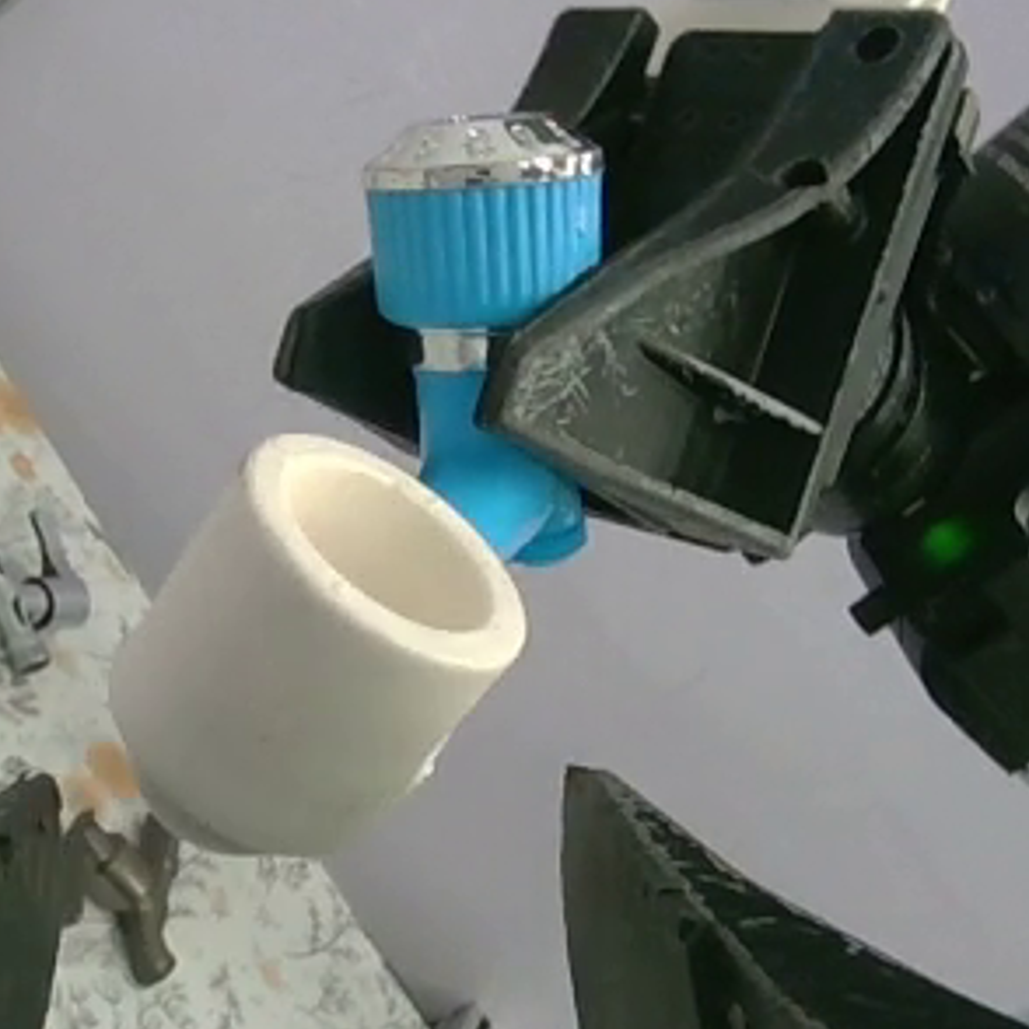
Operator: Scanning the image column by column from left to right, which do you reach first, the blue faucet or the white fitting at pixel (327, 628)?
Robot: the white fitting
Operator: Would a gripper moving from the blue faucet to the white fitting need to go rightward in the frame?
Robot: no
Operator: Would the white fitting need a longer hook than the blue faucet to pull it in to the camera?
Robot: no
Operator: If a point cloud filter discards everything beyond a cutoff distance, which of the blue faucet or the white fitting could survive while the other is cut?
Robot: the white fitting
